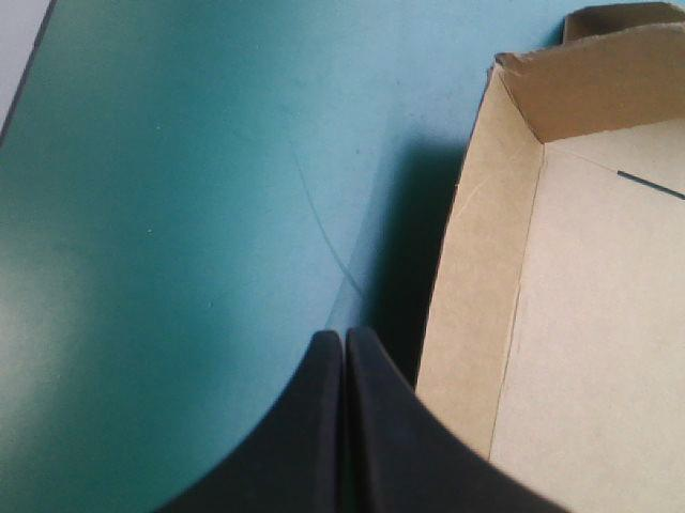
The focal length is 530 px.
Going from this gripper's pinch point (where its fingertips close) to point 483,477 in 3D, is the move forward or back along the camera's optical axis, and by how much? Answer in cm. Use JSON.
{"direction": "back", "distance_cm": 5.6}

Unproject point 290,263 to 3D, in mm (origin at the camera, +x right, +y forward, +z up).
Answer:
(-27, 294, -19)

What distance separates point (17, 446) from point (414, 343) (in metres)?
0.204

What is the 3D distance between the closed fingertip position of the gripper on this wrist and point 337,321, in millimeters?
178

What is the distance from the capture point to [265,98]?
0.306m

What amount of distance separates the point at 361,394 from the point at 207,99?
244mm

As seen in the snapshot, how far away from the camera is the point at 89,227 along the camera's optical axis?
0.891ft

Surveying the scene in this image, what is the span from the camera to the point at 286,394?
8.9 cm

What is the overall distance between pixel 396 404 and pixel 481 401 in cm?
24.1

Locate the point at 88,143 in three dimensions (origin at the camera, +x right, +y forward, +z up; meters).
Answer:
(-0.130, 0.278, 0.045)

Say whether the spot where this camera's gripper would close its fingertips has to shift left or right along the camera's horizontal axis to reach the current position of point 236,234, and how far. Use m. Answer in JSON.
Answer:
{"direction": "left", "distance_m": 0.058}

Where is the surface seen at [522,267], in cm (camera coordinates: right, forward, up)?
(11.5, 33.2, -2.4)

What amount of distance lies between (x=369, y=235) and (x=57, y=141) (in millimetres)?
173

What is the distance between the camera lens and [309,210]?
302 millimetres

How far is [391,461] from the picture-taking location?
0.224 feet

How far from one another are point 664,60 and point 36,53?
305 millimetres

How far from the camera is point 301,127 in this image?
30.8cm

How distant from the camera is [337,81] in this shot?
318 millimetres

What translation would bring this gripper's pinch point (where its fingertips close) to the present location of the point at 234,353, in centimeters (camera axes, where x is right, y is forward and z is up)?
(-5.6, 15.9, -3.3)

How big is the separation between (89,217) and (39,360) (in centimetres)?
7.3

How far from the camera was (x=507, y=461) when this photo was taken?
30.9cm

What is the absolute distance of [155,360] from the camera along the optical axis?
0.269 m
